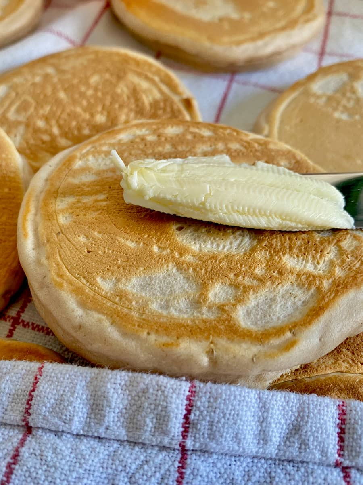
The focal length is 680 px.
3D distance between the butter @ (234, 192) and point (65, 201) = 4.1 cm.
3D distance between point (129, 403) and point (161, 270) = 3.0 cm.
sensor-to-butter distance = 15.3 cm.
